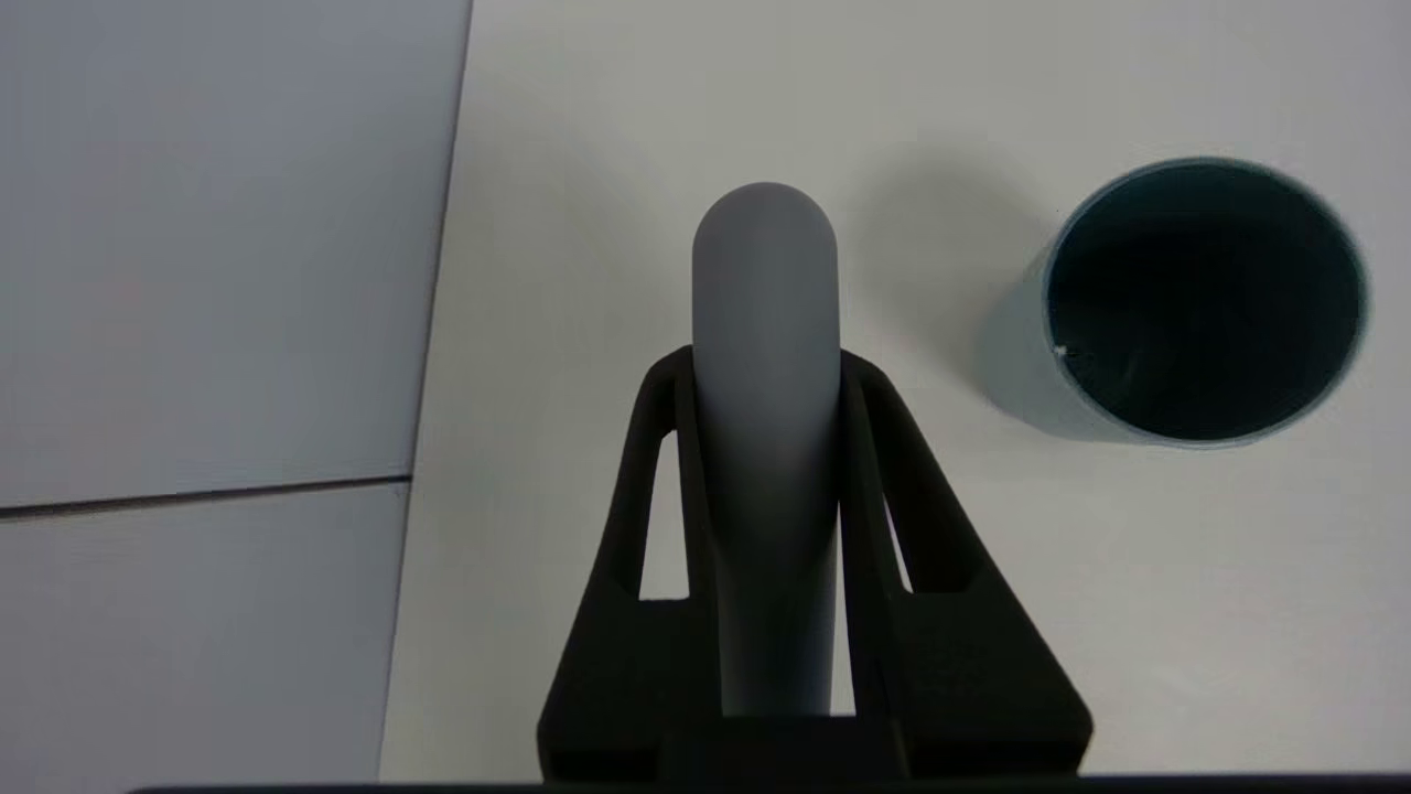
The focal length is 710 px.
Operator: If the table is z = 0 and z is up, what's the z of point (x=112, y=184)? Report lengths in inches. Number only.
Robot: 5.8
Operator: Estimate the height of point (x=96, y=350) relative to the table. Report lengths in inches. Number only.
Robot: 5.8
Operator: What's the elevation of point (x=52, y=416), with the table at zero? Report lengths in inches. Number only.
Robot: 6.1
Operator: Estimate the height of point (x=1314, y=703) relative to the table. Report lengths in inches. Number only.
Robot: 0.0
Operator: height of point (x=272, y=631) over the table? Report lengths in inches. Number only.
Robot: 2.8
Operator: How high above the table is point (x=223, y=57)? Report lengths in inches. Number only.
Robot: 4.8
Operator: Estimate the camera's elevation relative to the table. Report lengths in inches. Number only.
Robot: 11.6
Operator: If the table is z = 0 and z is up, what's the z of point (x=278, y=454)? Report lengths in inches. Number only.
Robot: 3.1
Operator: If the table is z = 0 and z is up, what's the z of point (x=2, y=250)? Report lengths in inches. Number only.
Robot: 6.7
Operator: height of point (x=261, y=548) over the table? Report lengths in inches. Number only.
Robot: 3.2
